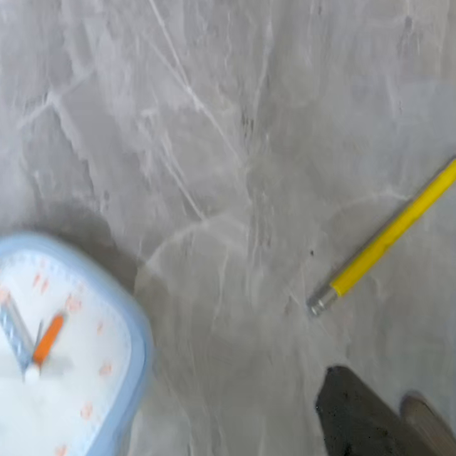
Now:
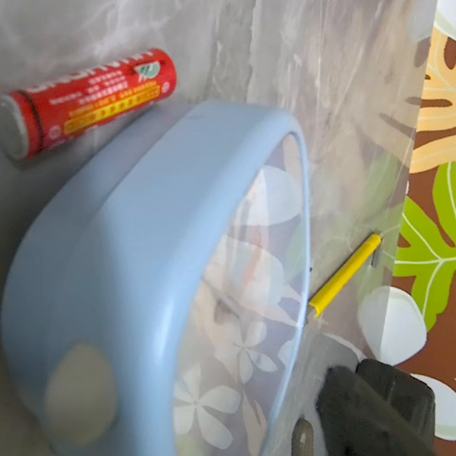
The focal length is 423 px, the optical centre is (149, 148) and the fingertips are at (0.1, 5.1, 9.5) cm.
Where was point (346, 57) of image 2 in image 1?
[239, 52]
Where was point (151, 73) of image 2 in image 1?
out of view
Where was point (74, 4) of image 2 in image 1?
out of view
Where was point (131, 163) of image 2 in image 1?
out of view
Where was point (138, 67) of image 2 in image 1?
out of view
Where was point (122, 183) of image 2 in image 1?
out of view
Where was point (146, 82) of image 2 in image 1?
out of view
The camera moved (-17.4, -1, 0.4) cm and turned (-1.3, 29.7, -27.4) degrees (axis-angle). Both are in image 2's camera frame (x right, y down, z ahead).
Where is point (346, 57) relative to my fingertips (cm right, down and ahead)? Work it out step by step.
Match in image 1: (239, 52)
Lens distortion: small
With the camera's turn undone = (239, 52) rotated by (1.3, -29.7, 27.4) degrees = (61, 42)
Parallax in x = 61 - 346 = -285 px
Pixels from centre = 61 - 149 = -88 px
Depth = (focal length * move right - pixels from centre * move ahead) / parallax = (423 * (-17.4) - (-88) * 0.4) / (-285) = (-7360.2 - (-35.2)) / (-285) = -7325 / (-285) = 25.7 cm
Right of the camera: about 12.0 cm
Down from the camera: about -5.2 cm
From the fingertips = (right, down, depth) - fingertips = (12.0, -5.2, 25.7) - (0.1, 5.1, 9.5) = (11.9, -10.3, 16.2) cm
Would closing now pinch that exact spot? no
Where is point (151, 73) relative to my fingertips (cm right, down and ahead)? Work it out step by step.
Match in image 1: out of view, so can't triangulate
Estimated depth: about 10.9 cm
Right of the camera = (x - centre x) * depth / focal length = (151 - 149) * 10.9 / 423 = 0.1 cm
Down from the camera = (y - centre y) * depth / focal length = (73 - 148) * 10.9 / 423 = -1.9 cm
From the fingertips = (right, down, depth) - fingertips = (0.1, -1.9, 10.9) - (0.1, 5.1, 9.5) = (0.0, -7.0, 1.4) cm
Would closing now pinch that exact spot? no
